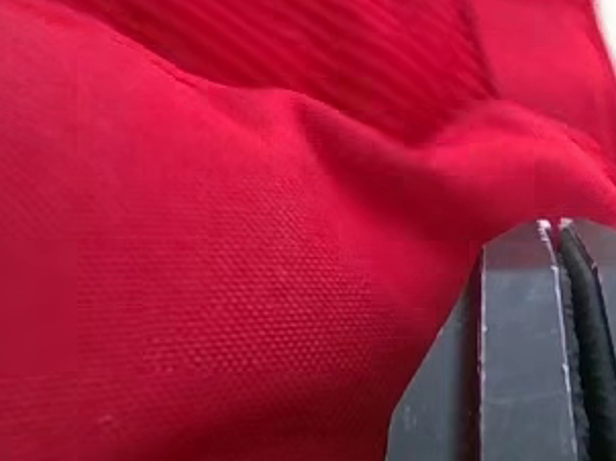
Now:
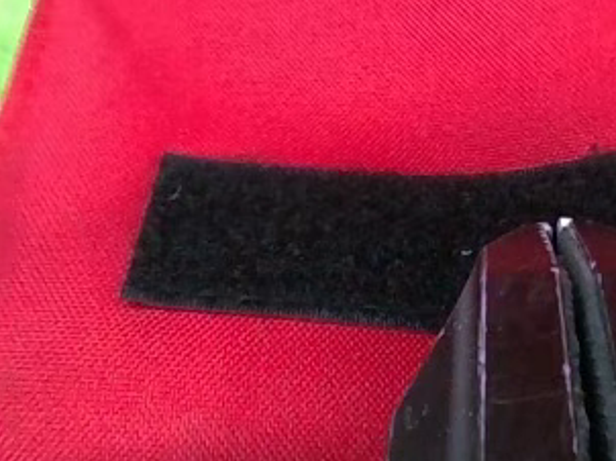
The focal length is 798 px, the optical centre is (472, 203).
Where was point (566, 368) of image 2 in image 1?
on the gripper
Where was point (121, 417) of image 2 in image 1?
out of view
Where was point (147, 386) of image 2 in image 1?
out of view
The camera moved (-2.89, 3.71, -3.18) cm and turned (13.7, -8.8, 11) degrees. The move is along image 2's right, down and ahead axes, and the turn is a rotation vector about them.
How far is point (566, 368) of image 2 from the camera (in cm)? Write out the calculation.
Match in image 1: it moves with the camera, so can't triangulate
Estimated depth ~ 6.5 cm
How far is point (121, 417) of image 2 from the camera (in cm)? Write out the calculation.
Match in image 1: out of view, so can't triangulate
Estimated depth ~ 9.8 cm
